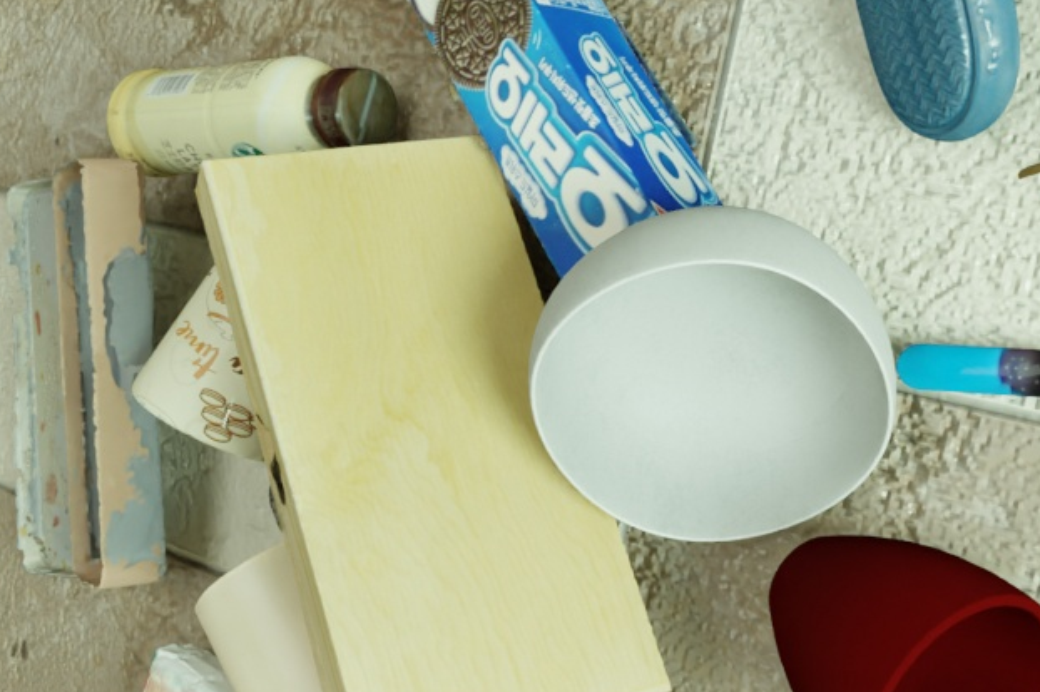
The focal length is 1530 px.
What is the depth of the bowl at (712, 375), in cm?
57.6
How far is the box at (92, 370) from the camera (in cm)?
80.5
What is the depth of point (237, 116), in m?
0.73
